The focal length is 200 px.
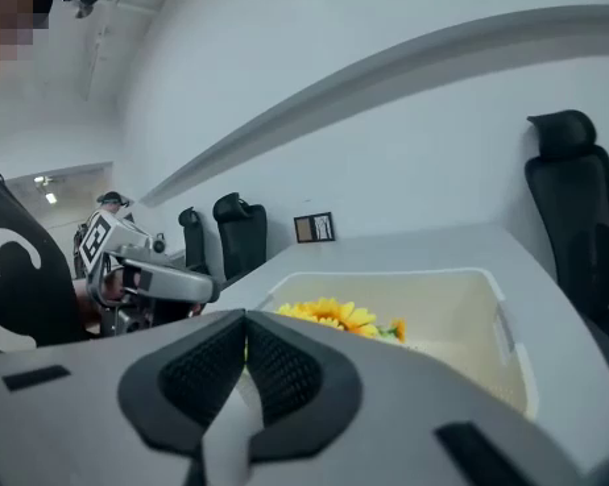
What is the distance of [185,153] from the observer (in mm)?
1192

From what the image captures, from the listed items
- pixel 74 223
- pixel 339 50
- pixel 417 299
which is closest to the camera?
pixel 417 299

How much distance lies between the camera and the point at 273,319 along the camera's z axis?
0.100 m

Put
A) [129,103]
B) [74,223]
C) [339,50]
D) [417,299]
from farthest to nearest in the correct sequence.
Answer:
[74,223] > [129,103] > [339,50] > [417,299]

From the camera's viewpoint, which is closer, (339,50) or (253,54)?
(339,50)

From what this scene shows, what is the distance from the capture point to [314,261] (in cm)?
87.1

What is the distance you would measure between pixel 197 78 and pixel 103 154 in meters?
1.970

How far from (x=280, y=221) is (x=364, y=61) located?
92.9cm

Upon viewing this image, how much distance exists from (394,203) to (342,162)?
306 mm

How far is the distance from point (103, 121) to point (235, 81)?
2430 millimetres

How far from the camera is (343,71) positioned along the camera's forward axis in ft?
2.117

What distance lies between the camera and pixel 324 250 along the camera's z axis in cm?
96.6

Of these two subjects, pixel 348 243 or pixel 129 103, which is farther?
pixel 129 103

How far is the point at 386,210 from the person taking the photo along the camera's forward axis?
3.016 feet

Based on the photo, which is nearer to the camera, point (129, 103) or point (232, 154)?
point (232, 154)

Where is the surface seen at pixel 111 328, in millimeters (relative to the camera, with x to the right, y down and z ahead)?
(-206, 107, 150)

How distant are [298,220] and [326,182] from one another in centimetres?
27.5

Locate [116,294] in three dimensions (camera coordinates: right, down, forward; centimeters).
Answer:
(-20.0, 6.6, 15.6)

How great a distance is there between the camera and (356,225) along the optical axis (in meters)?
1.012

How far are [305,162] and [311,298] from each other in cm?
77.9

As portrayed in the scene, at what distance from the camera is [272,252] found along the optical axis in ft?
4.374

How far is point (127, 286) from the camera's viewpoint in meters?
0.152

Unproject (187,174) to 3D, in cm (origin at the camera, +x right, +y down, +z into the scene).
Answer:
(-101.8, -60.4, 148.3)
